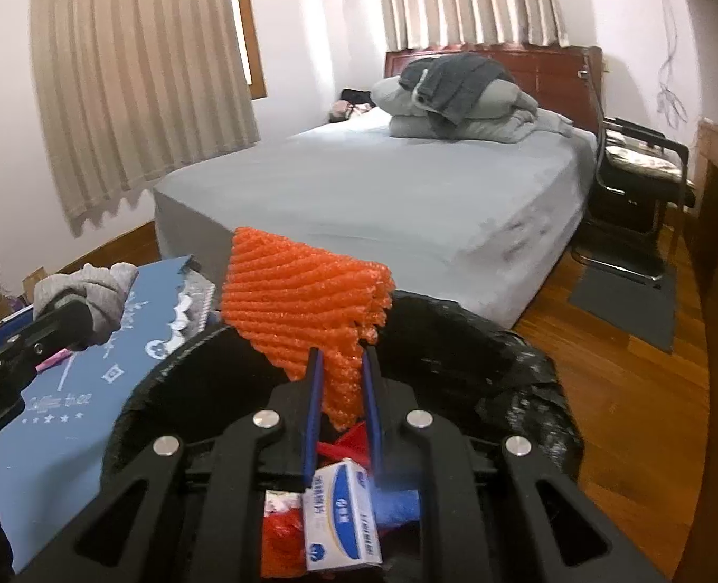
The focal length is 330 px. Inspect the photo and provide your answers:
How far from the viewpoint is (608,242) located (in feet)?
4.072

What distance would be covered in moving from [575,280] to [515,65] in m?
1.540

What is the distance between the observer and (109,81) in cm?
124.4

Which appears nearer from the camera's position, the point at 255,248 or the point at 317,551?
the point at 255,248

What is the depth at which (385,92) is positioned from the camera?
1382 millimetres

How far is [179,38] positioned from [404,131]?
1.701 metres

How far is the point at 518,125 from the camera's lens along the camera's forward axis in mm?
1170

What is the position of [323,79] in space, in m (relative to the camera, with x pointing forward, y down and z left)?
(2.478, -1.926, 0.298)

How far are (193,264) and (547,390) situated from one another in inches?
21.01

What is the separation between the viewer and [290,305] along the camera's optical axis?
0.466ft

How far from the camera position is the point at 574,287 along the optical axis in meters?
1.044

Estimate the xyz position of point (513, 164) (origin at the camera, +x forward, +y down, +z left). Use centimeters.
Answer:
(85.9, -38.2, -47.9)

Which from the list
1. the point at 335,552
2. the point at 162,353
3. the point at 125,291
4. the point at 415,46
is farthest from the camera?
the point at 415,46

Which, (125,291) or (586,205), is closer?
(125,291)

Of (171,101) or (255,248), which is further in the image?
(171,101)

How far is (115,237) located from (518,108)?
253.7cm

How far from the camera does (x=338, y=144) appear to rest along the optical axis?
1.372 m

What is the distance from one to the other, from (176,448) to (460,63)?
1.466 metres

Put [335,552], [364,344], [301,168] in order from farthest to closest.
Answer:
[301,168]
[335,552]
[364,344]

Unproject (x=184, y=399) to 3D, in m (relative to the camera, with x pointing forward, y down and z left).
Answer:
(0.258, 0.102, 0.160)

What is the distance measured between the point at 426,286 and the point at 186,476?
43.3 cm

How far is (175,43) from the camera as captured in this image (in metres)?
1.426

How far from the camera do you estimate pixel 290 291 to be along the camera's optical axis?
0.142 m
